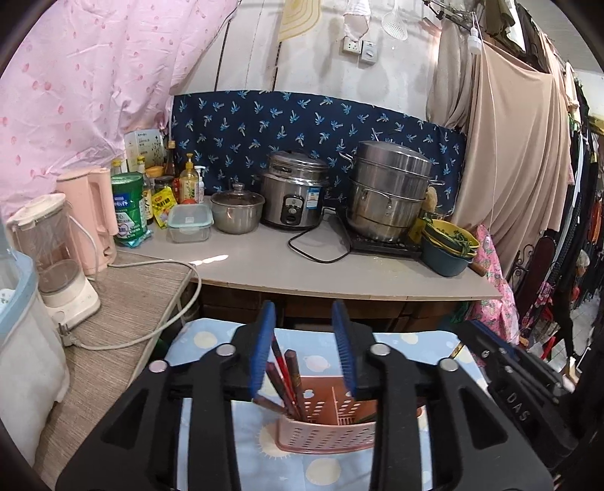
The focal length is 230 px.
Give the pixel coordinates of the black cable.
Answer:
[324, 261]

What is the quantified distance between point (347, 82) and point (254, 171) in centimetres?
63.8

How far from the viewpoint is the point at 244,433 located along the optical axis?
10.07 inches

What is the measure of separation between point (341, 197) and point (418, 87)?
76.8 cm

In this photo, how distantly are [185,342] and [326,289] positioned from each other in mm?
352

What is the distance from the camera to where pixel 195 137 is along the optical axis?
3.017 ft

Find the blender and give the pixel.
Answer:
[57, 261]

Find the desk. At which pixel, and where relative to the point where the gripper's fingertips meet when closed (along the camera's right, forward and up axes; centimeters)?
(302, 276), offset (-0.1, 47.5, -4.8)

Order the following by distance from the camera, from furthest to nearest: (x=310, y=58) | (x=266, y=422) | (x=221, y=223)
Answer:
(x=310, y=58) > (x=221, y=223) > (x=266, y=422)

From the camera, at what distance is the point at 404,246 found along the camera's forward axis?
782mm

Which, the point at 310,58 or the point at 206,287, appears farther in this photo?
the point at 310,58

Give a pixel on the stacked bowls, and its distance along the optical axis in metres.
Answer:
(449, 246), 0.654 metres

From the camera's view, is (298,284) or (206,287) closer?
(298,284)

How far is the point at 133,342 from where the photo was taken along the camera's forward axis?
0.930ft

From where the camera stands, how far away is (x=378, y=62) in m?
0.856

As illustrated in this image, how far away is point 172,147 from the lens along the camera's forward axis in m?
0.765

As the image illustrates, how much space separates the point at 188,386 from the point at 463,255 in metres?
0.805

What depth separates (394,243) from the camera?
782mm

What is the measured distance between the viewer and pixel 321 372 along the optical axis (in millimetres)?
385

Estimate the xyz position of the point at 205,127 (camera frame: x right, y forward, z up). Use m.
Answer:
(-0.445, 0.894, 0.534)

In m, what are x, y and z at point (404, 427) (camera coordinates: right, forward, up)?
(0.028, 0.045, -0.051)
